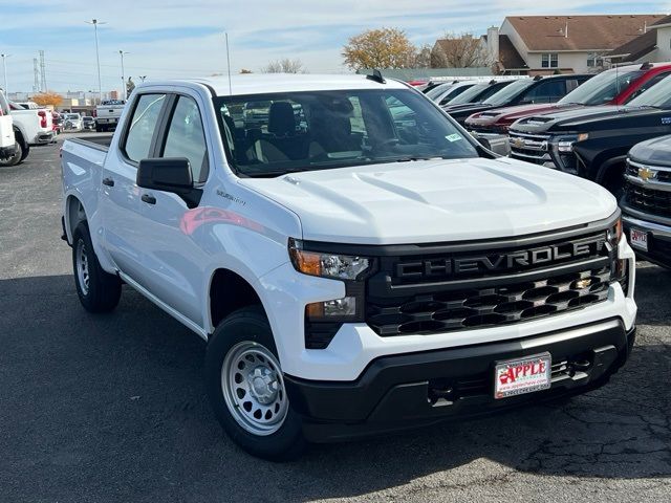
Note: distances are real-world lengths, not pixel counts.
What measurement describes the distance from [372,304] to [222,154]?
4.96 feet

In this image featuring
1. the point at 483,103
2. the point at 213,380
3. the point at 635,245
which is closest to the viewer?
the point at 213,380

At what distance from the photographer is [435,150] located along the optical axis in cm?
526

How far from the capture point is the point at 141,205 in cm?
551

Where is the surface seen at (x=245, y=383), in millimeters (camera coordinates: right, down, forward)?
(-456, 669, 4328)

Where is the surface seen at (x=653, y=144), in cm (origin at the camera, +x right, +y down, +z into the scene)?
(251, -85, 672)

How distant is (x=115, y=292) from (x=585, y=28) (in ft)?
224

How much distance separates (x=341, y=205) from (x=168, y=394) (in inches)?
82.0

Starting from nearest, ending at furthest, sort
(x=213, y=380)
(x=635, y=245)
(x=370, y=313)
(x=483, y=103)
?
(x=370, y=313), (x=213, y=380), (x=635, y=245), (x=483, y=103)

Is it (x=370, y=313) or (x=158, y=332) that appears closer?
(x=370, y=313)

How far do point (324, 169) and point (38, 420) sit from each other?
221 centimetres

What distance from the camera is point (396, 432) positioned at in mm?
3791

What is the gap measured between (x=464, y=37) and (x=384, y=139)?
243ft

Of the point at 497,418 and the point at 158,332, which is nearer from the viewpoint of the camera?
the point at 497,418

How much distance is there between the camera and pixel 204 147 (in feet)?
16.1

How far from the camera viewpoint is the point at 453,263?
3.70 metres

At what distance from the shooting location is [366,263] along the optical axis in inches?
144

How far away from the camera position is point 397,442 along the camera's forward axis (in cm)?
444

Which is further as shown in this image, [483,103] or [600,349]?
[483,103]

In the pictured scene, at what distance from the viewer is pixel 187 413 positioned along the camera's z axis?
498 cm

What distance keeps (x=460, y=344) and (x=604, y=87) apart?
956cm

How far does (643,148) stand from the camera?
674 cm

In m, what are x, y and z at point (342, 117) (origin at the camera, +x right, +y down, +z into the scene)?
(0.04, -0.82, 5.25)
